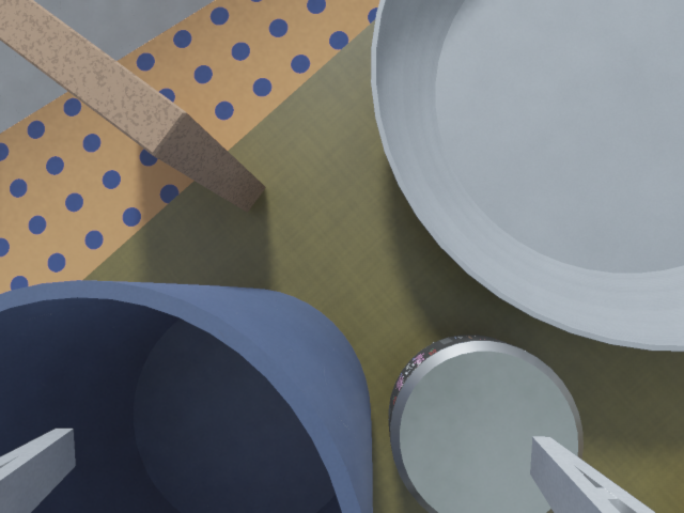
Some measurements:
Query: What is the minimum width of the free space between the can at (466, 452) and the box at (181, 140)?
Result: 11.9 cm.
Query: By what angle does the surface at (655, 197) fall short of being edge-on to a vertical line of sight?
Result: 90°.
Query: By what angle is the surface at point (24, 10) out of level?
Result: 0°.
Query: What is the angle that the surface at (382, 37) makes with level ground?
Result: 66°.
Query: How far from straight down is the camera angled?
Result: 6°.
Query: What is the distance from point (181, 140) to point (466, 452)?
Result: 17.2 cm.
